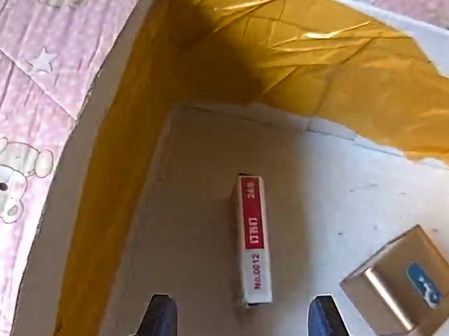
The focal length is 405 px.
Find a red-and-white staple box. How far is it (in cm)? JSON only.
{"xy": [251, 249], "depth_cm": 20.1}
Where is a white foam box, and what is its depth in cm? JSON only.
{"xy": [87, 110], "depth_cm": 13.9}
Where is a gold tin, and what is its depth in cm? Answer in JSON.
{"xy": [403, 286], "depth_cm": 19.3}
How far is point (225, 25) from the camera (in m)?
0.190
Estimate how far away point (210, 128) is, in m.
0.261
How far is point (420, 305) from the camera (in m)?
0.190
